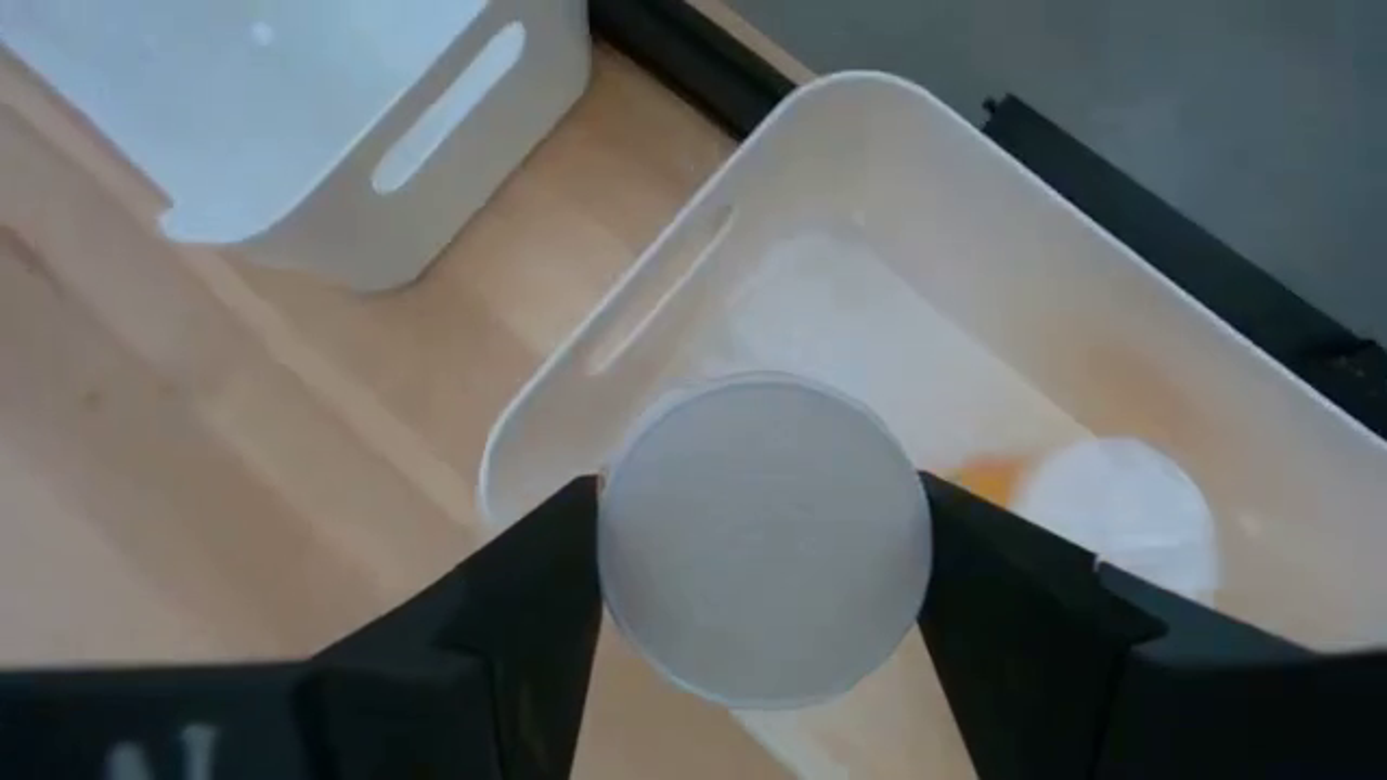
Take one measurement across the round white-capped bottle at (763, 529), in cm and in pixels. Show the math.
Actual span ≈ 4.5 cm
Edge pixels: (763, 371), (763, 707)
Span in the image = 707 − 371 = 336 px
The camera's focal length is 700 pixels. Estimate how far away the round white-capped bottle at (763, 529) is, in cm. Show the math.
Distance from the camera = focal length × actual span ÷ span in the image = 700 × 4.5 ÷ 336 = 9.4 cm
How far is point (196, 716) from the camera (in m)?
0.034
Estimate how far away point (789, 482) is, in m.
0.094
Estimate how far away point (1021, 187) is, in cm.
15.3
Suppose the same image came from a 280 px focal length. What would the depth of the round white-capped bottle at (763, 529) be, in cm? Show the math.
Distance from the camera = focal length × actual span ÷ span in the image = 280 × 4.5 ÷ 336 = 3.8 cm
